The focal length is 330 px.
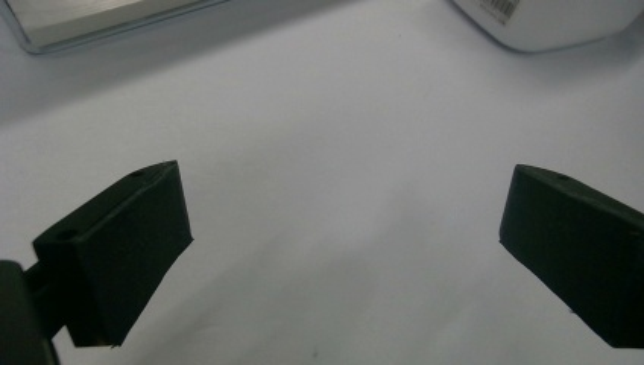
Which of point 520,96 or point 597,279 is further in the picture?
point 520,96

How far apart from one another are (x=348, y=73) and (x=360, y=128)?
0.145ft

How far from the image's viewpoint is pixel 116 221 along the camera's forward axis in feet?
0.21

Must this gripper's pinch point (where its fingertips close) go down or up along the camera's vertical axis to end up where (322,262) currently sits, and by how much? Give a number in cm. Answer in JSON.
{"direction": "down", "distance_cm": 2.9}

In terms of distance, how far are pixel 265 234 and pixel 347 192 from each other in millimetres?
41

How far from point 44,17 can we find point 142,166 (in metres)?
0.11

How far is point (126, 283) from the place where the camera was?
0.07 meters

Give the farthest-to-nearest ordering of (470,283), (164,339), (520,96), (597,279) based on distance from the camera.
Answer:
1. (520,96)
2. (470,283)
3. (164,339)
4. (597,279)

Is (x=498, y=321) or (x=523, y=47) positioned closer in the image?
(x=498, y=321)

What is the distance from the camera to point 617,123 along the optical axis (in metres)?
0.20

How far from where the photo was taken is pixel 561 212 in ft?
0.25

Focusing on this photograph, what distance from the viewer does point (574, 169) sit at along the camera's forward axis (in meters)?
0.17

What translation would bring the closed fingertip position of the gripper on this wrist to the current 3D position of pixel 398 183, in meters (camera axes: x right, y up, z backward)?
(0.026, 0.002, -0.044)

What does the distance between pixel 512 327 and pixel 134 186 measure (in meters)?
0.14

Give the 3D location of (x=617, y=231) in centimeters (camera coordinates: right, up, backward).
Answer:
(5.7, -0.9, -6.3)

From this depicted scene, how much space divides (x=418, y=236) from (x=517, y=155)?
3.13 inches

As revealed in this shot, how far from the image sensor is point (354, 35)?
22.0 cm

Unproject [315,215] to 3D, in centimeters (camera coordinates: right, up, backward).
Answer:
(-0.3, -1.4, -14.2)

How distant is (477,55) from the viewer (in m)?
0.22

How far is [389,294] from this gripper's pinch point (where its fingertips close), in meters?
0.05

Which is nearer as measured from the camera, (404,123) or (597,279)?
(597,279)

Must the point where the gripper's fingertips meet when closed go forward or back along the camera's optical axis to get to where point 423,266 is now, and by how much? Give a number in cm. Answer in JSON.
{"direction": "forward", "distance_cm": 2.2}

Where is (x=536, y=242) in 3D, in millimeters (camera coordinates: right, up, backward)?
(54, -15, -82)

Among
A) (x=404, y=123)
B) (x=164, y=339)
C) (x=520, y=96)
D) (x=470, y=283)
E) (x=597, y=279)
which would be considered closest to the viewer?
(x=597, y=279)

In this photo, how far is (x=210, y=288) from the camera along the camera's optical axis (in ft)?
0.40

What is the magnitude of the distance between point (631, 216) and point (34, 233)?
0.594ft

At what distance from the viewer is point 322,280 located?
12.6 cm
